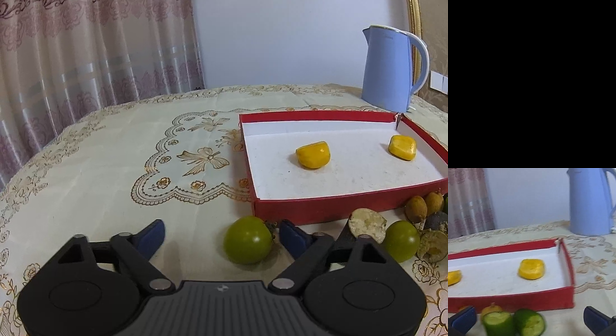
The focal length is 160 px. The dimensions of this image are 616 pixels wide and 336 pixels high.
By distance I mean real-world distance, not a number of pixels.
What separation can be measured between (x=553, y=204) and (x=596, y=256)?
96.5 cm

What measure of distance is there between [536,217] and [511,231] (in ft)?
2.35

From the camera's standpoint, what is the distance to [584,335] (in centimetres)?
15.6

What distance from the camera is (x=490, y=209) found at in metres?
1.46

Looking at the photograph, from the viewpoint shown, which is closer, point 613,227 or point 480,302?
point 480,302

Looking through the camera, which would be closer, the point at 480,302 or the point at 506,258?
the point at 480,302

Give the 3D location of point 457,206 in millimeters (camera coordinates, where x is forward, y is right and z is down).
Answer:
(1201, -604, -382)

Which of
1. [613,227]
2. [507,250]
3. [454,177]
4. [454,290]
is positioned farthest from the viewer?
[454,177]

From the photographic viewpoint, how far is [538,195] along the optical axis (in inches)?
48.92

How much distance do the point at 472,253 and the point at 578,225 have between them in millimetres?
332

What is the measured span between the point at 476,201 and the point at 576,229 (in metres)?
1.12

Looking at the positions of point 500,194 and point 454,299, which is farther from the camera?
point 500,194

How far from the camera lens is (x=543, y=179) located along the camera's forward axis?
46.31 inches

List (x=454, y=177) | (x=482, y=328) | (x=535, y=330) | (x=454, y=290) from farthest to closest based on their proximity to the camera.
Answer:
(x=454, y=177)
(x=454, y=290)
(x=482, y=328)
(x=535, y=330)

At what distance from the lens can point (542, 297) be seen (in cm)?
19.3

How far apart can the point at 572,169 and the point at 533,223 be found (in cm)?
90.3

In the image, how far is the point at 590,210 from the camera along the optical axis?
1.524 feet

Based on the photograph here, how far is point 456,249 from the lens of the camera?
555mm

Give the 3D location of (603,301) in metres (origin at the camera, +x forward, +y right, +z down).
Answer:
(0.203, 0.100, 0.067)

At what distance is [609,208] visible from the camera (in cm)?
45.5

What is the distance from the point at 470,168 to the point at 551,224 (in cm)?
104.6

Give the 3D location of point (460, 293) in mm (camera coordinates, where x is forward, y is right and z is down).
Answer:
(270, -130, 74)

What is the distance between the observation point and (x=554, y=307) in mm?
201
